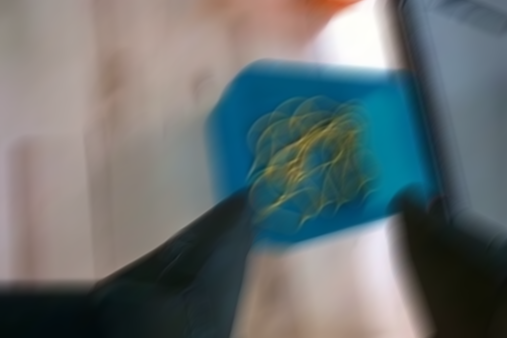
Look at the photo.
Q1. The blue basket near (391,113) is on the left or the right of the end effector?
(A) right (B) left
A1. (A)

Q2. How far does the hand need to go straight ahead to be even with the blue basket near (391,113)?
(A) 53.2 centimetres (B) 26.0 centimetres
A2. (B)

